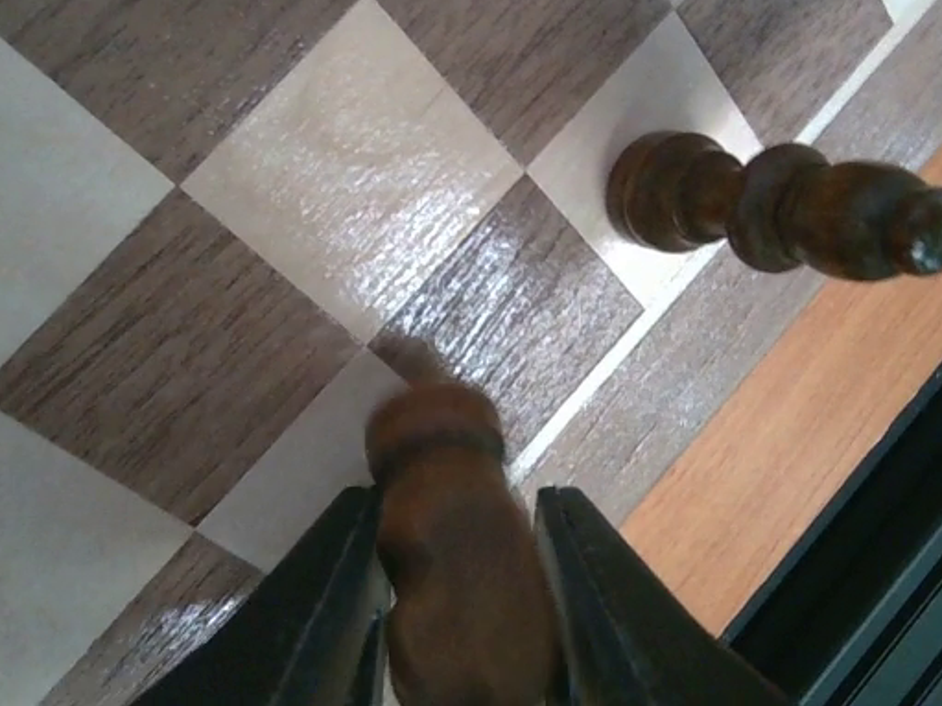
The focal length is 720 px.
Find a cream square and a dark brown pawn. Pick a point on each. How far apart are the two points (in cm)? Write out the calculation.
Cream square: at (360, 172), depth ≈ 8.6 cm
Dark brown pawn: at (859, 220), depth ≈ 6.8 cm
Difference in the image plane ≈ 5.0 cm
Depth difference = 8.6 - 6.8 = 1.8 cm
Distance = sqrt(difference in the image plane^2 + depth difference^2) = sqrt(5.0^2 + 1.8^2) = 5.3 cm
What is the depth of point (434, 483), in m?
0.08
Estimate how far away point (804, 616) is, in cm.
19.7
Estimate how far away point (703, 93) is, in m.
0.10
